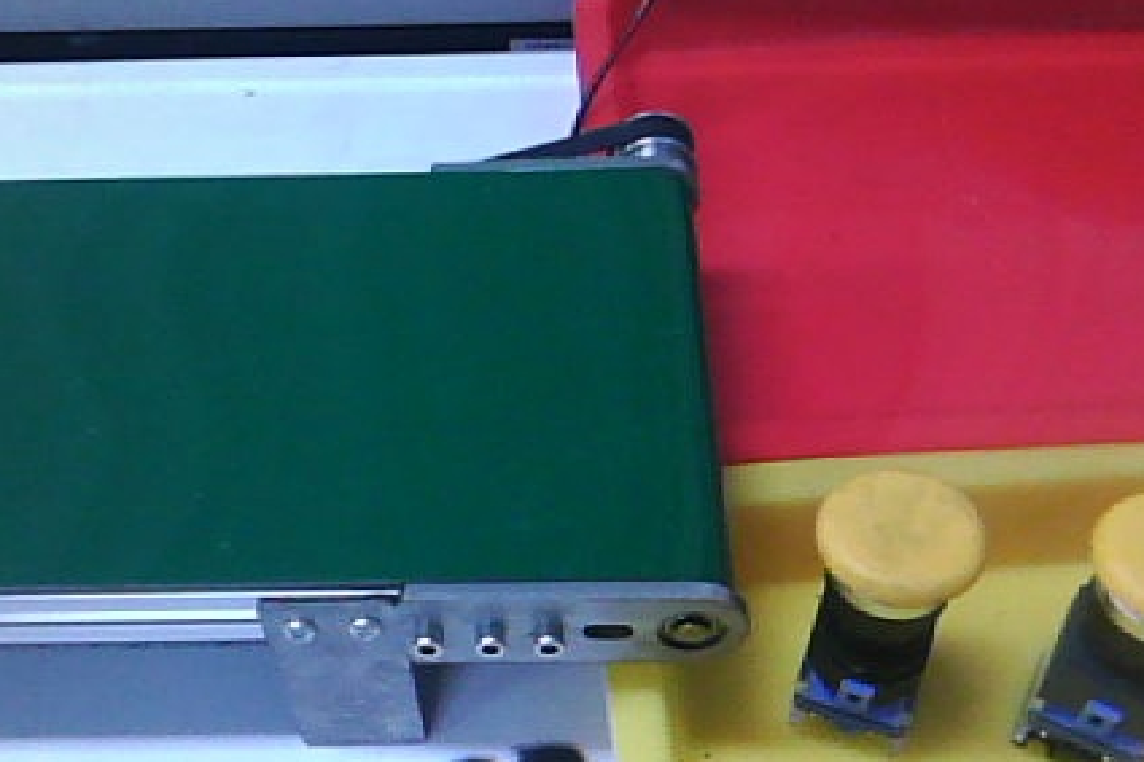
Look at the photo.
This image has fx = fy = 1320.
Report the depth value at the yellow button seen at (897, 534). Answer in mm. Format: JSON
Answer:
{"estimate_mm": 302}
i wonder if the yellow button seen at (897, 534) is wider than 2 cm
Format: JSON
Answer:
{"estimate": true}
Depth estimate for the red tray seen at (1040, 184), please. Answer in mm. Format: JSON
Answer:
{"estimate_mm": 486}
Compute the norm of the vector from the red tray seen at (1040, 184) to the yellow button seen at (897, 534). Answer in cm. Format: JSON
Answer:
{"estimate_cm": 24.5}
